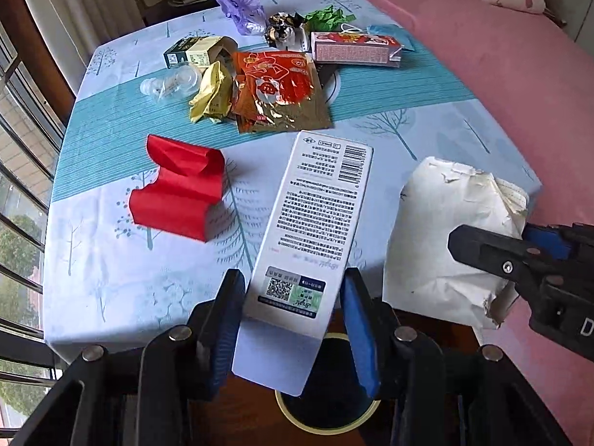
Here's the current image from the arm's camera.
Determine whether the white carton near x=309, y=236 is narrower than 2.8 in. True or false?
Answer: true
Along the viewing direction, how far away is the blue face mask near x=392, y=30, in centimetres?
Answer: Looks like 45.1 cm.
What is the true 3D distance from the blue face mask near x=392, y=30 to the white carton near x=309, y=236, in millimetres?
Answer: About 498 mm, straight-line.
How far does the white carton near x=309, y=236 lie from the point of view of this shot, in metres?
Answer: Roughly 0.119 m from the viewpoint.
